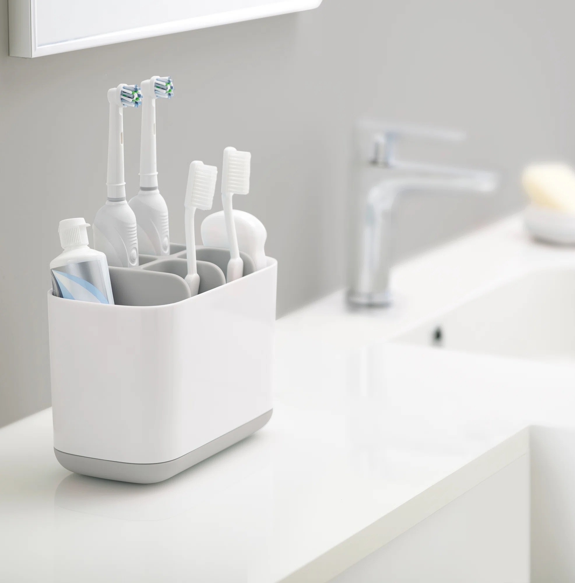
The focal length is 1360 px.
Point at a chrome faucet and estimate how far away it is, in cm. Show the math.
Position in the image: (384, 194)
Endpoints: (347, 298), (424, 130)
Apparent size = √((424 - 347)² + (298 - 130)²) = 185 px
Physical size ≈ 20.1 cm
Distance from the camera = focal length × physical size / apparent size = 1360 × 20.1 / 185 = 147.8 cm
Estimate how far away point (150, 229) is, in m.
1.040
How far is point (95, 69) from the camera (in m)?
1.131
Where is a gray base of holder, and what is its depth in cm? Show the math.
Position in the image: (160, 467)
Endpoints: (66, 468), (269, 419)
Apparent size = √((269 - 66)² + (468 - 419)²) = 209 px
Physical size ≈ 15.1 cm
Distance from the camera = focal length × physical size / apparent size = 1360 × 15.1 / 209 = 98.3 cm
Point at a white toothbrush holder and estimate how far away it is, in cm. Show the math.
Position in the image: (161, 378)
Endpoints: (55, 425), (273, 327)
Apparent size = √((273 - 55)² + (425 - 327)²) = 239 px
Physical size ≈ 17.1 cm
Distance from the camera = focal length × physical size / apparent size = 1360 × 17.1 / 239 = 97.3 cm
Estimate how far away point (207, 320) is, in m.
0.985
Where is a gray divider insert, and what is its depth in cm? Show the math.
Position in the image: (171, 275)
Endpoints: (112, 289), (251, 258)
Apparent size = √((251 - 112)² + (289 - 258)²) = 142 px
Physical size ≈ 10.3 cm
Distance from the camera = focal length × physical size / apparent size = 1360 × 10.3 / 142 = 98.6 cm
